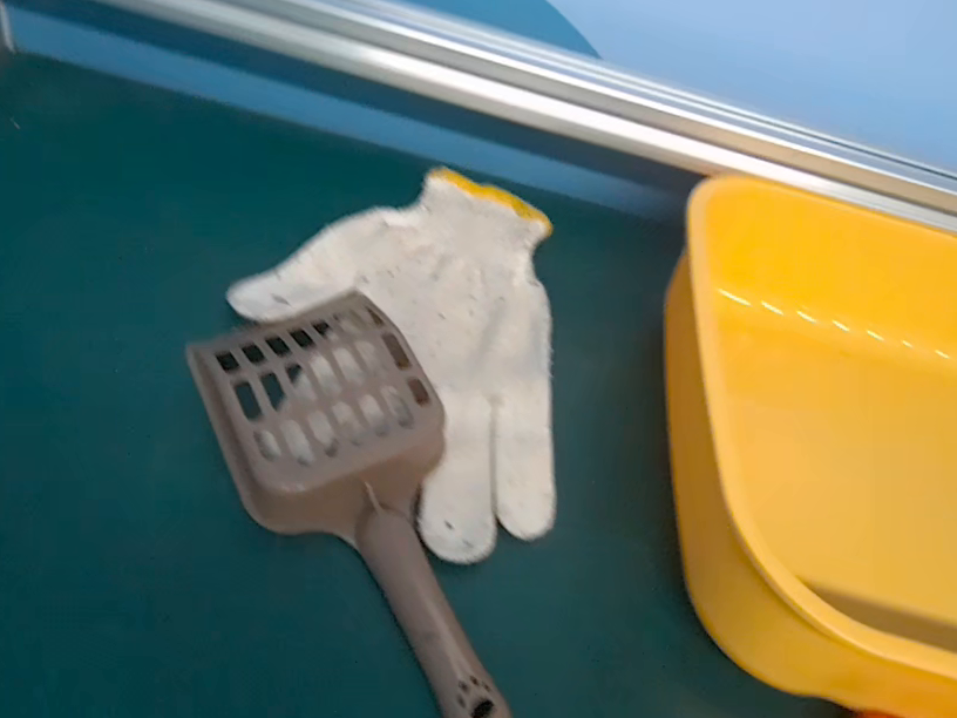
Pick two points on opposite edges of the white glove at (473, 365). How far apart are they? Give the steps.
Physical size: about 15.3 cm
Endpoints: (352, 216), (552, 463)
Size in the image = sqrt((552 - 352)^2 + (463 - 216)^2) = 318 px
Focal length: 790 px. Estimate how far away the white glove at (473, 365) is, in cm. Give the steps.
Distance from the camera = focal length * physical size / size in the image = 790 * 15.3 / 318 = 38.0 cm
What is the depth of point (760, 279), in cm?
43.2
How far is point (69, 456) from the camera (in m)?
0.293
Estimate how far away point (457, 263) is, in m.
0.397
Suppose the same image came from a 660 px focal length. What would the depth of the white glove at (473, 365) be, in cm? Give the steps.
Distance from the camera = focal length * physical size / size in the image = 660 * 15.3 / 318 = 31.8 cm
